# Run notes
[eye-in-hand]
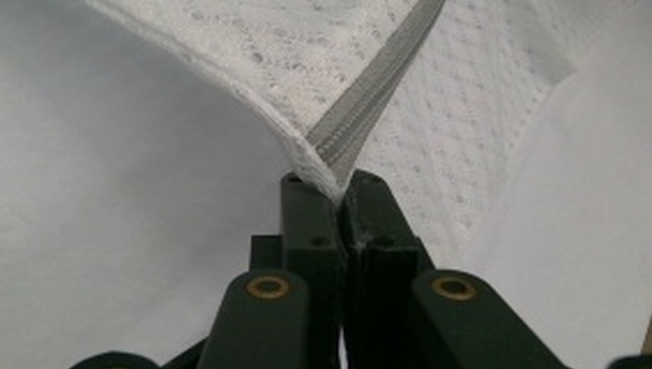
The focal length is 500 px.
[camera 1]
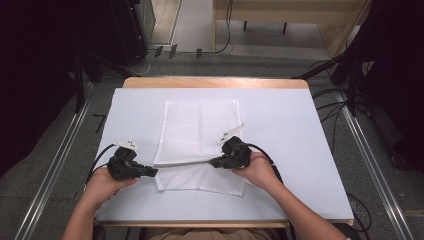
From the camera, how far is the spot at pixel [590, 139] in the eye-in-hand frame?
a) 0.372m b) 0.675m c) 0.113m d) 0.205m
d) 0.205m
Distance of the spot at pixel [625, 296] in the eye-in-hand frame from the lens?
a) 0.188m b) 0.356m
a) 0.188m
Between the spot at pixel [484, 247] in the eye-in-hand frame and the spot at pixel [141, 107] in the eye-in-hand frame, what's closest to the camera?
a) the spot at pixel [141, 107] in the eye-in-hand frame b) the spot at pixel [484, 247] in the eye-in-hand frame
a) the spot at pixel [141, 107] in the eye-in-hand frame
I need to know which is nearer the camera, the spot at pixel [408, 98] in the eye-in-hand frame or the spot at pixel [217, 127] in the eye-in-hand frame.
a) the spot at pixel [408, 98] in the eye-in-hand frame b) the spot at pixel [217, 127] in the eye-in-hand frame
b) the spot at pixel [217, 127] in the eye-in-hand frame
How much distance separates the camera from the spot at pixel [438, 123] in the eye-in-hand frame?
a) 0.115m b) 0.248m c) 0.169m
c) 0.169m
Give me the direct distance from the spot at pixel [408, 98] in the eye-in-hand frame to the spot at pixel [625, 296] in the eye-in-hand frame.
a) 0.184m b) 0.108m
b) 0.108m
